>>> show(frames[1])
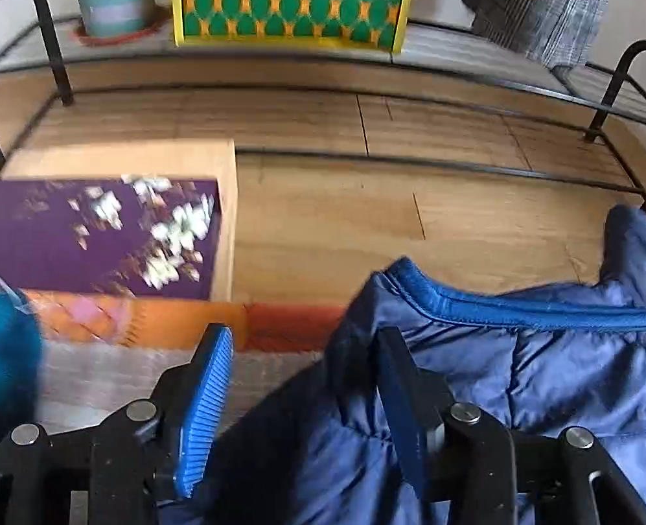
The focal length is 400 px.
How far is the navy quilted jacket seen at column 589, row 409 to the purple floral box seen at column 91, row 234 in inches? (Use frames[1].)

15.8 in

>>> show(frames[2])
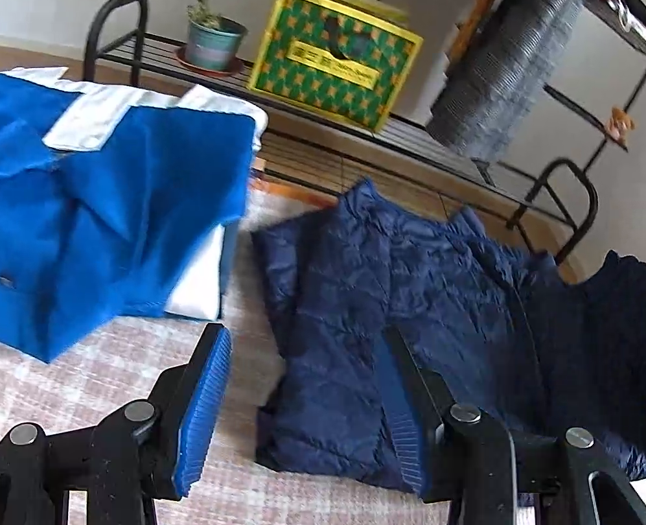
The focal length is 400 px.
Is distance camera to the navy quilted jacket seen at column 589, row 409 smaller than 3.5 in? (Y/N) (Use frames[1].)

N

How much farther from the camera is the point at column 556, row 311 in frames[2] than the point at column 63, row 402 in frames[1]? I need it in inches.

12.1 in

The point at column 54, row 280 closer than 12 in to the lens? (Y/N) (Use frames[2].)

Y

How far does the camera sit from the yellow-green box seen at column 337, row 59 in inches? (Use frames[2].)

29.9 in

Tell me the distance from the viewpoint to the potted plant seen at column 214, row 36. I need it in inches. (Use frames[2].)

30.1 in

